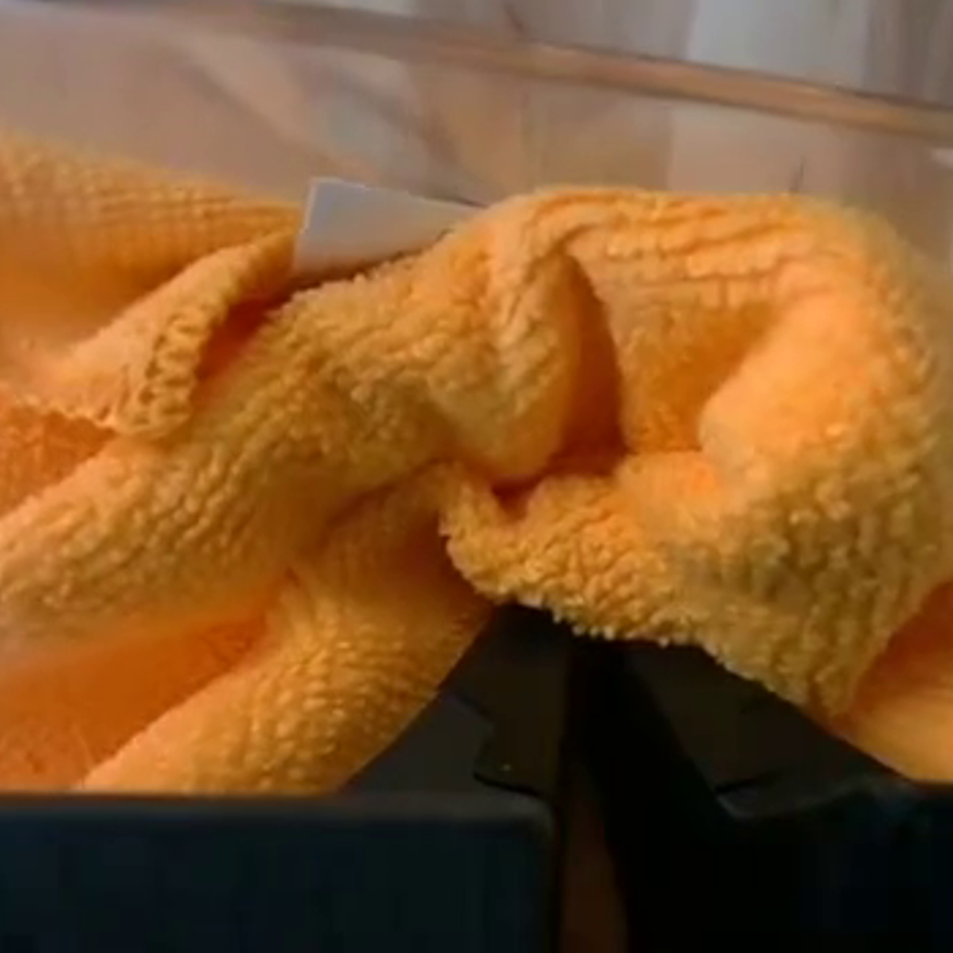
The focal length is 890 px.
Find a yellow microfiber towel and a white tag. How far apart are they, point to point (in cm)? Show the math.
Yellow microfiber towel: at (129, 562), depth ≈ 8.1 cm
White tag: at (366, 221), depth ≈ 9.2 cm
Offset in the image plane ≈ 4.0 cm
Depth offset = 9.2 − 8.1 = 1.1 cm
Straight-line distance = √(offset in the image plane² + depth offset²) = √(4.0² + 1.1²) = 4.1 cm
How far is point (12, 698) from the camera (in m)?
0.089
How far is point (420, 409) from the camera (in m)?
0.087
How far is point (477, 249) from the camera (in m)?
0.088
